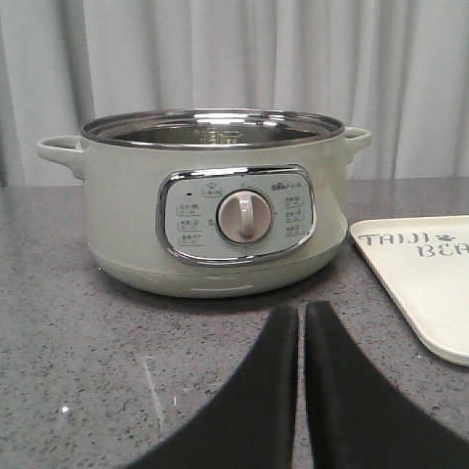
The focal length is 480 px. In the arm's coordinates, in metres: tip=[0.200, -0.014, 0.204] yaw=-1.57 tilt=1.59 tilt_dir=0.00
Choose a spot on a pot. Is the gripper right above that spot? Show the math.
Pot: at (212, 202)
Going straight down, the gripper lands: below the picture
Gap right in the picture ≈ -0.057 m
Gap up in the picture ≈ 0.227 m
Picture right, in the arm's axes = (cos(yaw), sin(yaw)) = (cos(-1.57), sin(-1.57)) = (0.001, -1.000)
Picture up, in the arm's axes = (-sin(yaw), cos(yaw)) = (1.000, 0.001)
Move = gap right × picture right + gap up × picture up = -0.057 × (0.001, -1.000) + 0.227 × (1.000, 0.001) = (0.227, 0.057) m
New position = tip + move = (0.200, -0.014) + (0.227, 0.057) = (0.427, 0.043) m
Length of the move = √(0.227² + 0.057²) = 0.234 m
Lined up (within 0.02 m)? 0.234 ≥ 0.02, so no
